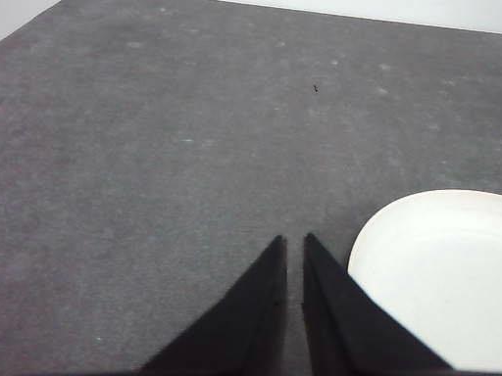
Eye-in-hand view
fingertips—the white plate at column 483, row 283 distance? Roughly is fine.
Answer: 21 cm in a straight line.
